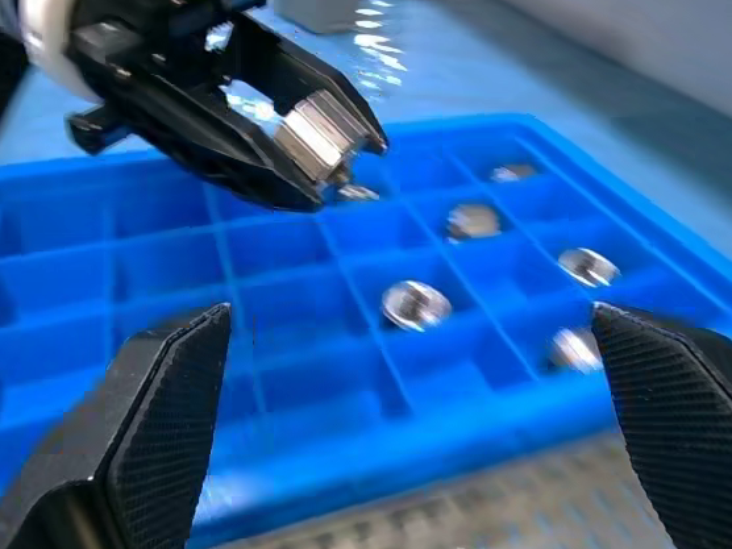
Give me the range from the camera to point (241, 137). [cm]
Roughly 14.5 cm.

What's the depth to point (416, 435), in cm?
It's roughly 16.5 cm from the lens.

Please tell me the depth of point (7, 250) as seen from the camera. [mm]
That's 248 mm.

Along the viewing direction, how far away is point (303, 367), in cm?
I'd say 21.4 cm.

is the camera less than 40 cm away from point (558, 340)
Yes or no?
Yes.

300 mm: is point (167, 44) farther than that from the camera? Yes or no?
No.

